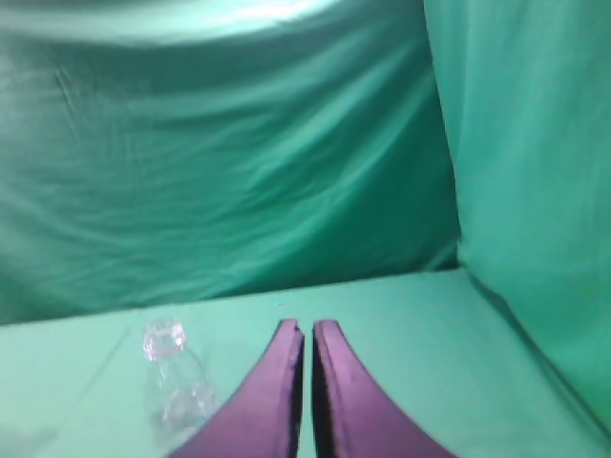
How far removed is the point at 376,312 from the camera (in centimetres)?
64.1

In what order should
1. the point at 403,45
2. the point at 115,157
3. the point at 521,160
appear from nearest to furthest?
the point at 521,160 < the point at 403,45 < the point at 115,157

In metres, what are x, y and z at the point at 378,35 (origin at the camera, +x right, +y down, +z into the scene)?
(0.098, -0.243, 0.648)

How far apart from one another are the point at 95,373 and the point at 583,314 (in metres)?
0.571

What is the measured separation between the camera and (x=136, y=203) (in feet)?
2.500

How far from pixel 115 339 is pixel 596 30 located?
26.97 inches

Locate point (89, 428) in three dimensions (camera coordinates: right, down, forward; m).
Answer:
(-0.240, 0.239, 0.520)

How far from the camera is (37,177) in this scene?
757 millimetres

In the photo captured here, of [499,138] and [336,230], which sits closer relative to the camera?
[499,138]

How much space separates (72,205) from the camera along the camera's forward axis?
768mm

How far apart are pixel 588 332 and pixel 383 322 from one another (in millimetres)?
266

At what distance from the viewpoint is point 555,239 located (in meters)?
0.403

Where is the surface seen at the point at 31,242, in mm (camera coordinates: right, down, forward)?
(-458, 51, 783)

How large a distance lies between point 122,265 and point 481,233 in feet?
1.861

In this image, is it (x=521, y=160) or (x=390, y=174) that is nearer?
(x=521, y=160)

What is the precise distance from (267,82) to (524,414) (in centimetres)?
51.5

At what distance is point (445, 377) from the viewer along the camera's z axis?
1.621ft

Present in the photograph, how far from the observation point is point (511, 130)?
0.446m

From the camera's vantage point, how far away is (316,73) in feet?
2.194

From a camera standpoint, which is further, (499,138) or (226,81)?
(226,81)

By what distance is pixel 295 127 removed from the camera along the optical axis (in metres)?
0.697

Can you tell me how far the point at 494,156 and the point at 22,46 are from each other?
26.33 inches

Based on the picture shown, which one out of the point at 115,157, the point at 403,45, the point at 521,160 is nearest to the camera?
the point at 521,160
